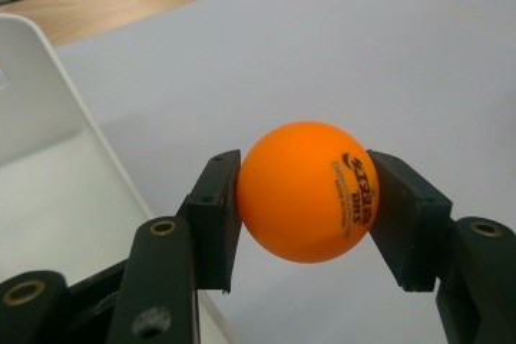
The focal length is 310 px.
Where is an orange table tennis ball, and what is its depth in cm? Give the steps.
Location: (307, 181)
Endpoints: (237, 192), (377, 192)
Size in pixels = 377 - 237 = 140 px
Actual size ~ 4.0 cm
Depth = focal length * actual size / size in pixels = 310 * 4.0 / 140 = 8.9 cm
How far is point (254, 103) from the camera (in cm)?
28.7
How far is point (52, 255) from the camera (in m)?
0.20
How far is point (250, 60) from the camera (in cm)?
31.1
